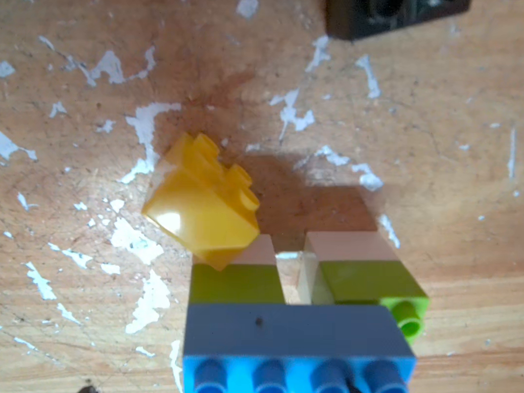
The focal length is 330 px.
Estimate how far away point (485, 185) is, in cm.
13.3
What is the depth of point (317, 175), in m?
0.128
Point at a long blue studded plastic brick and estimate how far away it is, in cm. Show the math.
Location: (270, 358)
Opposite edges: (183, 373), (410, 375)
Size in the image = √((410 − 183)² + (375 − 373)²) = 227 px
Physical size ≈ 6.3 cm
Depth = focal length × physical size / size in the image = 330 × 6.3 / 227 = 9.2 cm
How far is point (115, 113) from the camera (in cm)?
11.4
